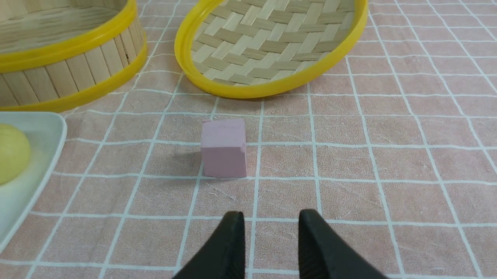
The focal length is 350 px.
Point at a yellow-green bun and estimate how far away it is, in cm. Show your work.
Pixel: (11, 157)
Endpoints: (15, 128), (15, 177)
Span in pixels = 177 - 128 = 49 px
Physical span ~ 4.0 cm
Depth = focal length * physical span / span in pixels = 350 * 4.0 / 49 = 28.6 cm
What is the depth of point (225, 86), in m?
0.367
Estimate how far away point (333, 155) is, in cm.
30.6
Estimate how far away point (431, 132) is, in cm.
32.4
